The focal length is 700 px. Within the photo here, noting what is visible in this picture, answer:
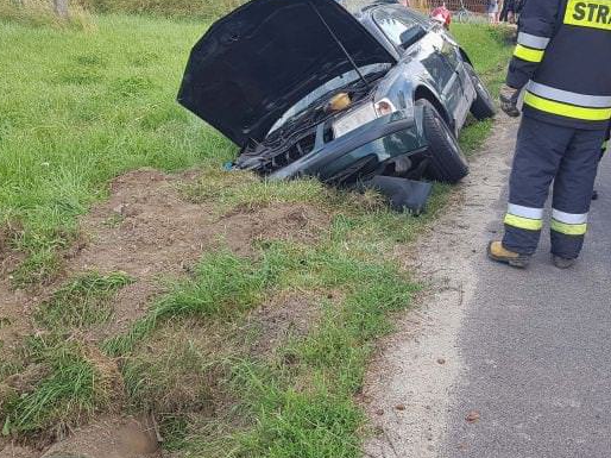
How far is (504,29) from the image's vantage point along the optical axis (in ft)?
52.8

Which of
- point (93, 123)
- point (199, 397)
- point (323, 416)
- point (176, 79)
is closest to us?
point (323, 416)

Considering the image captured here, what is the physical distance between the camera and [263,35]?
16.4ft

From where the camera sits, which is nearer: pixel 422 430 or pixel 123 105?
pixel 422 430

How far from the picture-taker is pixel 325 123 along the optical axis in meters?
4.94

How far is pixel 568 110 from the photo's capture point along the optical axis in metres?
3.86

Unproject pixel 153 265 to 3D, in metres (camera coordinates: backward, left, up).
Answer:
(-4.20, 0.89, -0.22)

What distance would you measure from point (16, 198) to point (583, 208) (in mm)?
3769

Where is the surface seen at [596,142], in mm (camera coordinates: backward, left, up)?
(-3963, -1680, 501)

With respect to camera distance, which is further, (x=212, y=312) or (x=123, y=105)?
(x=123, y=105)

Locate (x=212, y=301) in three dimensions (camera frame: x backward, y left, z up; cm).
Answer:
(-368, 48, -38)

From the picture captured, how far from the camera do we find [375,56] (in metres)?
5.30

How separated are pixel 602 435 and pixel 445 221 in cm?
242

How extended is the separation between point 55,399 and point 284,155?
2.54 metres

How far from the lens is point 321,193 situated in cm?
491

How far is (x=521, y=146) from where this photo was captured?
4.08m

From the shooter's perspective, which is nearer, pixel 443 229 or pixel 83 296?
pixel 83 296

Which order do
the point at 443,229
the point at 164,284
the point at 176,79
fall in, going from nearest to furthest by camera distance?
the point at 164,284
the point at 443,229
the point at 176,79

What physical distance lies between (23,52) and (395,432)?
9.34 metres

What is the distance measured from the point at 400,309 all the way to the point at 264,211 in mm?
1359

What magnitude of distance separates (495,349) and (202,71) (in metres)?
3.03

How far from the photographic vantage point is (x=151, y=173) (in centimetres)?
577

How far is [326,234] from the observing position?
14.5 feet
